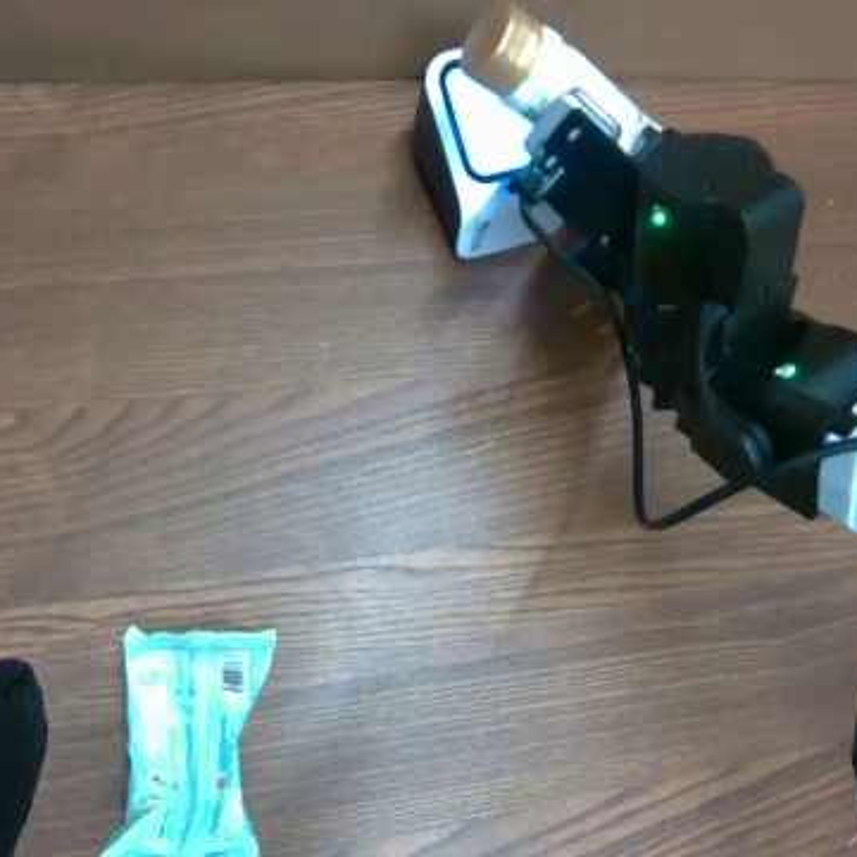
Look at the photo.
**Question:** I need the approach-axis distance from the fingertips to the package located at [198, 670]. Report lengths in cm. Format: JSON
**Answer:** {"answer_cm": 26}

**Question:** Do I correct left or right to get aligned with the package located at [198, 670]? Format: JSON
**Answer:** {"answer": "left"}

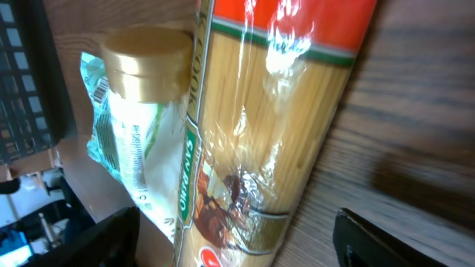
**Question:** Do I correct left or right to get aligned with the package located at [277, 47]? Format: JSON
**Answer:** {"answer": "right"}

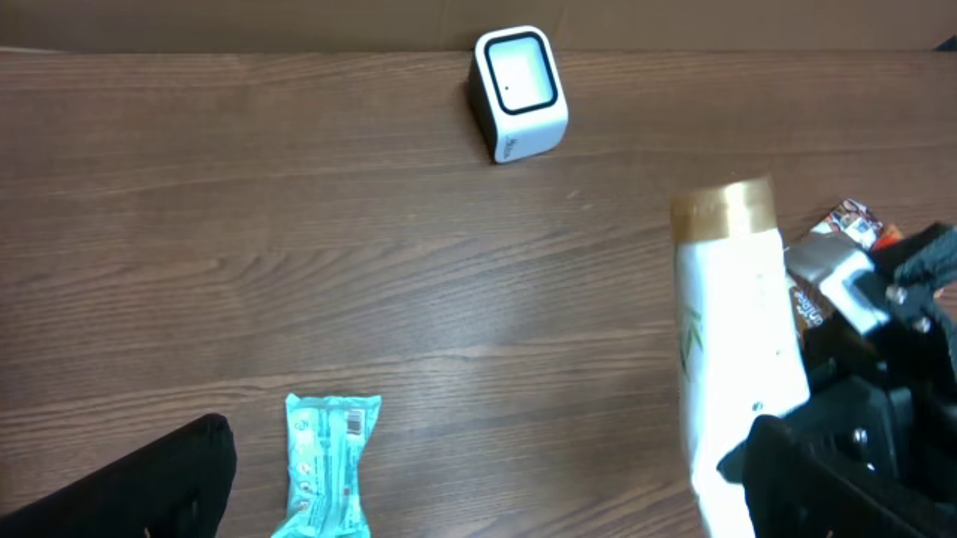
**Question:** Do I correct left or right to get aligned with the package located at [331, 423]? Format: JSON
**Answer:** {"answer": "left"}

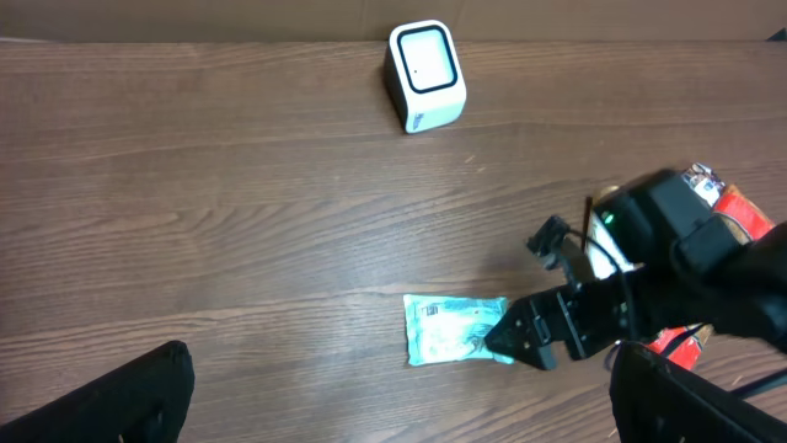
**Question:** Do I correct left or right to get aligned with the package located at [451, 321]? Format: JSON
**Answer:** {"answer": "right"}

